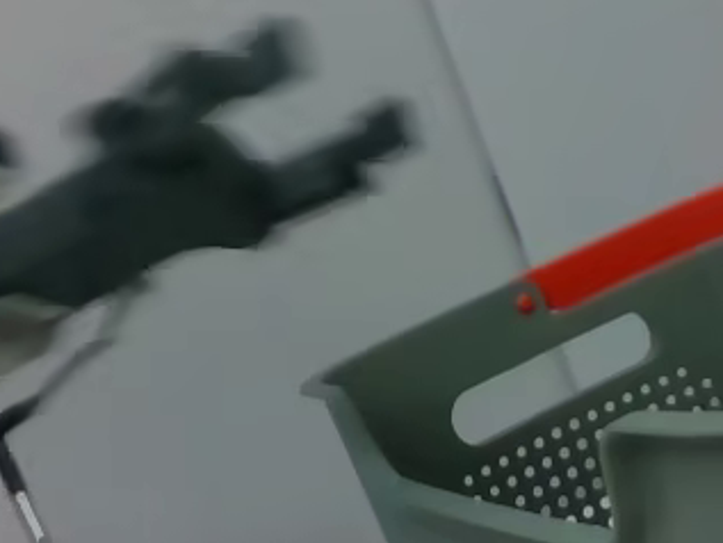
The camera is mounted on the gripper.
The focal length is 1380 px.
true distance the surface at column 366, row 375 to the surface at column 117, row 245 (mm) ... 157
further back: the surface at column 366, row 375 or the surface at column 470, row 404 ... surface at column 470, row 404
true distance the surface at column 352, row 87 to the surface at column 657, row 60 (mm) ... 222
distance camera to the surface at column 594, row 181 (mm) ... 818
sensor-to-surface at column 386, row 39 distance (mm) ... 891
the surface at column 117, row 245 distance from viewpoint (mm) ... 483
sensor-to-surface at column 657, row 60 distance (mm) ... 731
